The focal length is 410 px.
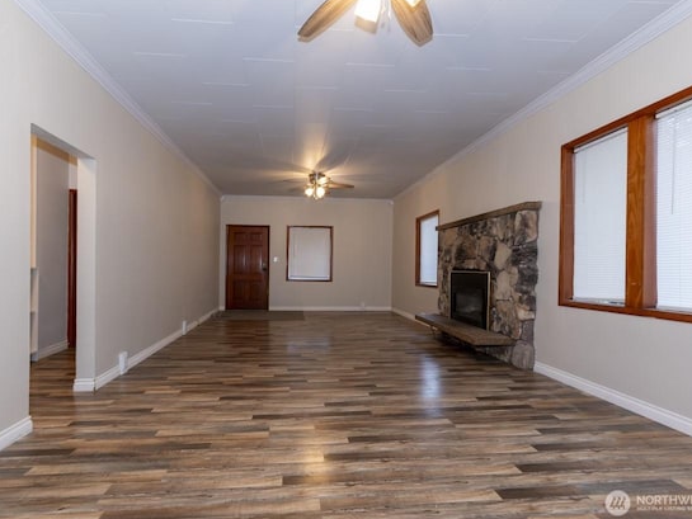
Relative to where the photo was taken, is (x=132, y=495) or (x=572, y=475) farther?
(x=572, y=475)

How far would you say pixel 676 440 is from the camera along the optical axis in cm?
249

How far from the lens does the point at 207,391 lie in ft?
10.7

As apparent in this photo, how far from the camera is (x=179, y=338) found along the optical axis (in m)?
5.54

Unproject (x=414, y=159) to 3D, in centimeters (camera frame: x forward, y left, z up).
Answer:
(602, -99, 147)

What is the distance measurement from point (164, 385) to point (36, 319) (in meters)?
1.93

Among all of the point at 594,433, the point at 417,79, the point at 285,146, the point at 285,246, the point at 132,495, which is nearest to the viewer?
the point at 132,495

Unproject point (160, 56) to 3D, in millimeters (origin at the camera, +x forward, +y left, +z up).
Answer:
(2990, 1397, 1527)

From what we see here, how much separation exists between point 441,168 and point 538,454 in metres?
4.92

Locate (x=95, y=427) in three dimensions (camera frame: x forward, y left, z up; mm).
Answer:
(2467, 1577, -1056)

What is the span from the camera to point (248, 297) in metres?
9.09

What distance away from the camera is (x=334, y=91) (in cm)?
365

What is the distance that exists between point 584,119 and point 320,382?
10.3 ft

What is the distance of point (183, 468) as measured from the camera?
6.53ft

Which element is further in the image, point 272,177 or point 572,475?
point 272,177

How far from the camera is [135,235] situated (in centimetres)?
398

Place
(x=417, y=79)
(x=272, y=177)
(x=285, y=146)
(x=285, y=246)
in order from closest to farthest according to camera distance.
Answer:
(x=417, y=79) → (x=285, y=146) → (x=272, y=177) → (x=285, y=246)

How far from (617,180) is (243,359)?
3.83 m

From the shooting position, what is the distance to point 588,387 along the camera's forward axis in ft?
11.2

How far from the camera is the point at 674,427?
266 cm

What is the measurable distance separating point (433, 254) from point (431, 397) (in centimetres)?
434

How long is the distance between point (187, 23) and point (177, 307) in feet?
12.8

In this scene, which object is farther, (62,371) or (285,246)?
(285,246)
